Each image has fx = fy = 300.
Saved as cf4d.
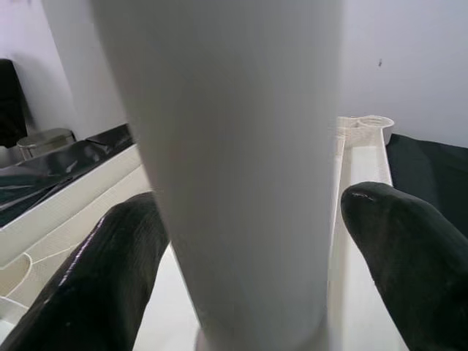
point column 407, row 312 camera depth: 7 centimeters
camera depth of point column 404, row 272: 7 centimeters
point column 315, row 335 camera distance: 9 centimeters
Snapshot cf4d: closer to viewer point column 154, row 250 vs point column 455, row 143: point column 154, row 250
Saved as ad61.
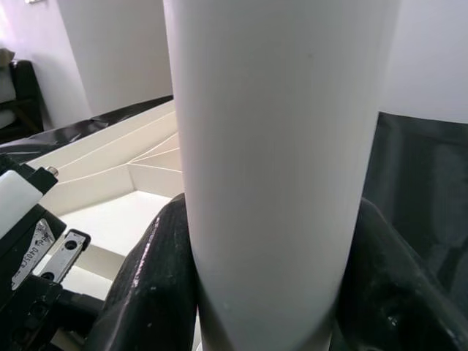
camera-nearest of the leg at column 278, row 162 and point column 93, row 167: the leg at column 278, row 162
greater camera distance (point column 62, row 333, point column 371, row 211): point column 62, row 333
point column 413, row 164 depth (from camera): 40 centimeters
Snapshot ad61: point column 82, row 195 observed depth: 32 centimeters
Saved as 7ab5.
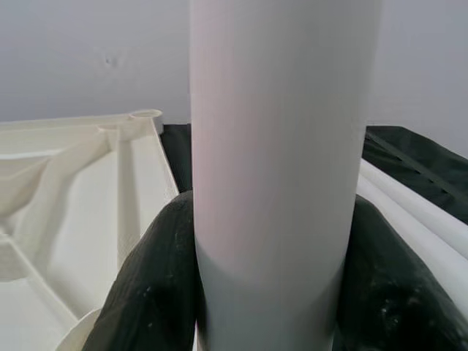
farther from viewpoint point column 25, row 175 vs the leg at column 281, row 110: point column 25, row 175
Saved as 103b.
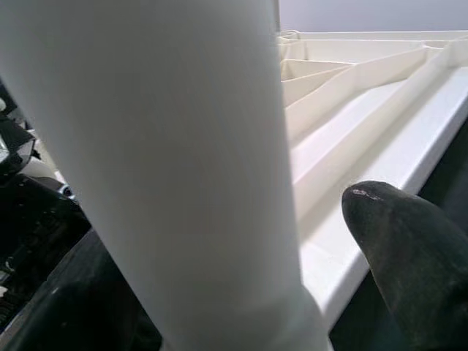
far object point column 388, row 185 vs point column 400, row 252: point column 388, row 185
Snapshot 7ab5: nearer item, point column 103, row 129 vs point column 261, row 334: point column 261, row 334
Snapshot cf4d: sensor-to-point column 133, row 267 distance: 7 centimeters
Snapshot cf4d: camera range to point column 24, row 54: 83 centimeters
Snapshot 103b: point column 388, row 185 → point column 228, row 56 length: 6 centimeters
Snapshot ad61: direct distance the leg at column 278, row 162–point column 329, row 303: 3 centimeters
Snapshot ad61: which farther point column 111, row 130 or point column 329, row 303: point column 111, row 130
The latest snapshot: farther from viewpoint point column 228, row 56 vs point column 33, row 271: point column 33, row 271
